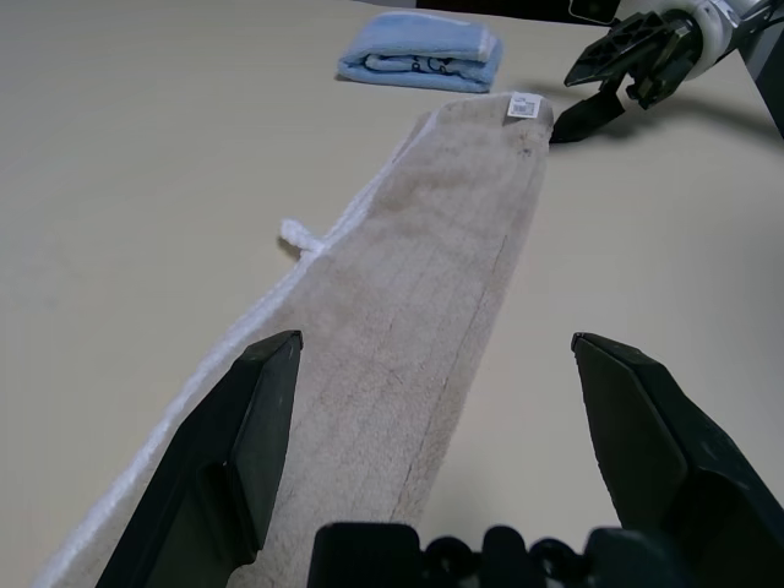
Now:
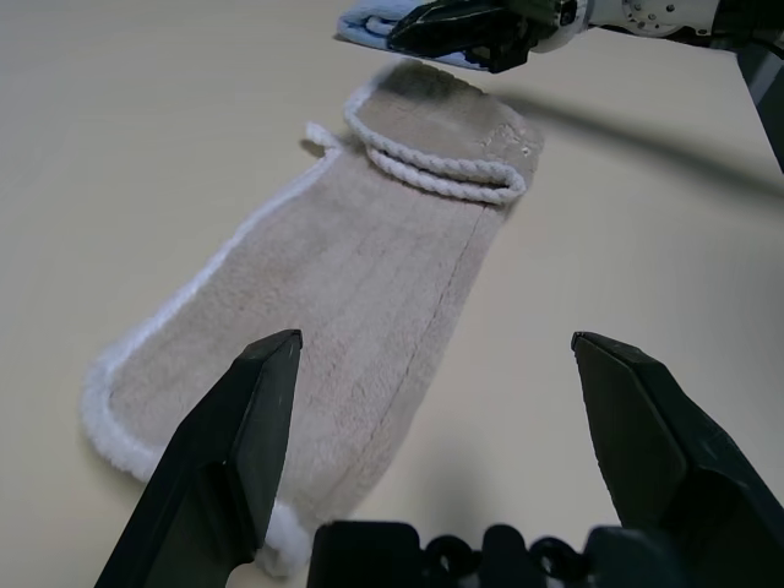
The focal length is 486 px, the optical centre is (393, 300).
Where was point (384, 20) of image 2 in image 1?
[383, 56]
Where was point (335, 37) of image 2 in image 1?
[336, 78]
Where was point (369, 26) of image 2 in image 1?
[368, 64]
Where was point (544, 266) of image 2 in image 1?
[570, 281]
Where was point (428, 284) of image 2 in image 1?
[459, 316]
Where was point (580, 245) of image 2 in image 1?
[602, 255]
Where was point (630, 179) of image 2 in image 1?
[644, 180]
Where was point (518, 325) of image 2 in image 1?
[552, 344]
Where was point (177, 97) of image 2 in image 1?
[198, 161]
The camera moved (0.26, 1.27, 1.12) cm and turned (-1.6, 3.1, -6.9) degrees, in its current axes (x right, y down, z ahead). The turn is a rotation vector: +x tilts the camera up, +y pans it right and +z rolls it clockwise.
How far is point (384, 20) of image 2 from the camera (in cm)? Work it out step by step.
Same point in image 1: (383, 56)
Lens distortion: small
With the camera's turn undone = (383, 56) rotated by (1.6, -3.1, 6.9) degrees = (387, 38)
Disparity in y = 38 - 20 = 18 px
Pixels from centre = 38 - 300 = -262 px
Depth = (focal length × move down - pixels from centre × move ahead) / disparity = (486 × 1.27 - (-262) × 1.12) / 18 = (617.22 - (-293.44)) / 18 = 910.66 / 18 = 50.6 cm
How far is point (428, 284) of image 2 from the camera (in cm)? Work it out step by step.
Same point in image 1: (459, 316)
Lens distortion: small
With the camera's turn undone = (459, 316) rotated by (1.6, -3.1, 6.9) degrees = (431, 309)
Disparity in y = 309 - 284 = 25 px
Pixels from centre = 309 - 300 = 9 px
Depth = (focal length × move down - pixels from centre × move ahead) / disparity = (486 × 1.27 - 9 × 1.12) / 25 = (617.22 - 10.08) / 25 = 607.14 / 25 = 24.3 cm
